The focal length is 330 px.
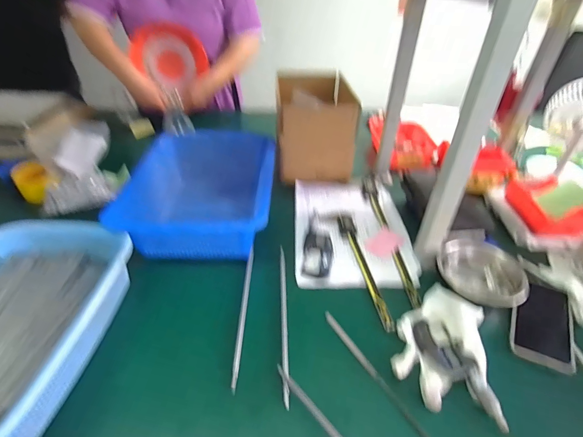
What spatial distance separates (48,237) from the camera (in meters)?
0.542

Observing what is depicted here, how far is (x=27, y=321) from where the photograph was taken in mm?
460

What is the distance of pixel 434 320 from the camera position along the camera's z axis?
488mm

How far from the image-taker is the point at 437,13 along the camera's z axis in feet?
2.950

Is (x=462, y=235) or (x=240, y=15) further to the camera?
(x=240, y=15)

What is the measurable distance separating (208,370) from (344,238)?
33.5 cm

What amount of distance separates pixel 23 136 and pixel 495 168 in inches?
43.71

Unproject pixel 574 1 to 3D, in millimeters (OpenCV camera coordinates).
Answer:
(499, -383, 578)

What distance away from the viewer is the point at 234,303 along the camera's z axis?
1.692 ft

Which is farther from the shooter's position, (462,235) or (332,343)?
(462,235)

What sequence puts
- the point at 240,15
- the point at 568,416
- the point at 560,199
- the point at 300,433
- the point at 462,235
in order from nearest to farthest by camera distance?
the point at 300,433
the point at 568,416
the point at 462,235
the point at 560,199
the point at 240,15

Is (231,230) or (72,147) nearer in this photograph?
(231,230)

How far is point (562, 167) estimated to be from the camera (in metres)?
0.769

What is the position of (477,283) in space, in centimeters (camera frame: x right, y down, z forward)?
(29.4, 10.3, 51.9)

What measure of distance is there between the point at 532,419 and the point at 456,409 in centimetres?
15.3

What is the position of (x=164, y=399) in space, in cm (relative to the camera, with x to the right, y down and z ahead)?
(-16.4, 23.3, 42.3)

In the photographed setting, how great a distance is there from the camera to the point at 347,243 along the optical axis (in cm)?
62.7

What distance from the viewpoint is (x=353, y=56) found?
44.10 inches

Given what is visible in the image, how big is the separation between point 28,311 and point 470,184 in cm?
86.5

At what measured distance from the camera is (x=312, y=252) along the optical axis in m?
0.603

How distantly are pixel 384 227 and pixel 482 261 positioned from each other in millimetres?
186

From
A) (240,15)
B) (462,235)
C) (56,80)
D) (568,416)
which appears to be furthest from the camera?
(56,80)

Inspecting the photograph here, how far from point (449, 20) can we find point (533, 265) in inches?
27.27
